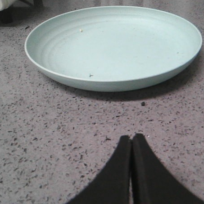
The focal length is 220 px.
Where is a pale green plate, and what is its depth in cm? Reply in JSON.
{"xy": [112, 44], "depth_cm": 29.0}
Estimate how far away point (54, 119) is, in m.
0.188
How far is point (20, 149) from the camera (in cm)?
16.3
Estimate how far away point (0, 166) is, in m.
0.153
